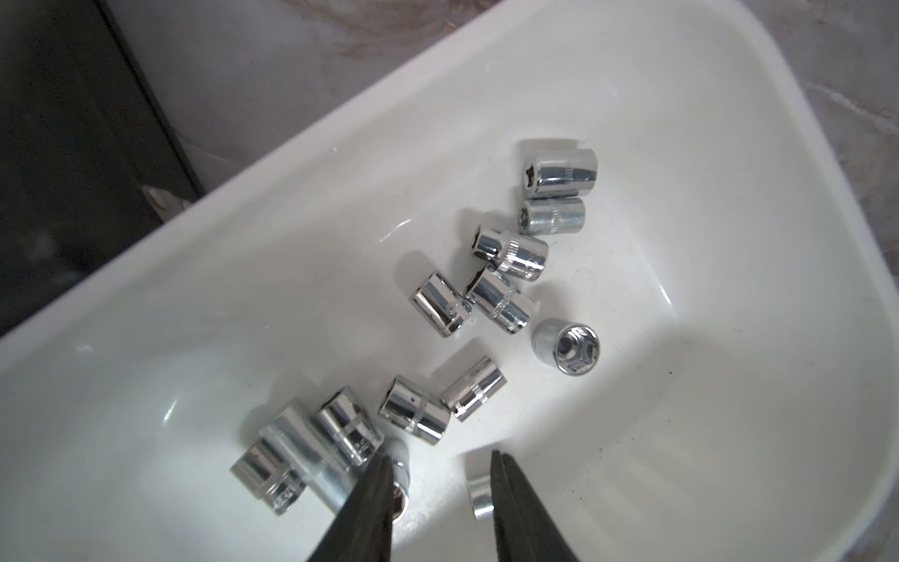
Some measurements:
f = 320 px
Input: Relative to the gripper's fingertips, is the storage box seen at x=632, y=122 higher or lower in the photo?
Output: In the photo, the storage box seen at x=632, y=122 appears higher than the gripper's fingertips.
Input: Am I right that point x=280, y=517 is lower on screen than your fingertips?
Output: Yes.
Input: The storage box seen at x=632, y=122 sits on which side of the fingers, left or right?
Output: Right, that's it.
